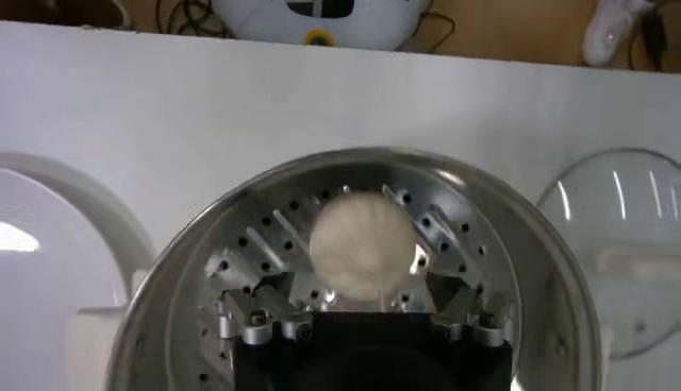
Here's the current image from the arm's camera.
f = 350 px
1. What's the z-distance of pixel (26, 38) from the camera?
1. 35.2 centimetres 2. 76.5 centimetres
1.
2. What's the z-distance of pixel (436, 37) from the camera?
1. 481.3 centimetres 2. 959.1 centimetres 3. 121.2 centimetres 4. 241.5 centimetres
3.
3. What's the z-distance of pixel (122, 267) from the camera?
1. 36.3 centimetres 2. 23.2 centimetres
1.
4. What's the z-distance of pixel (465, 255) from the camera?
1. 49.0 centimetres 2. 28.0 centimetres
2.
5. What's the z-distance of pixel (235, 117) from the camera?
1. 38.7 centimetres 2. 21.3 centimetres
1.
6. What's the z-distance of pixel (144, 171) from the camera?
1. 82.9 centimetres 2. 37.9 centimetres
2.
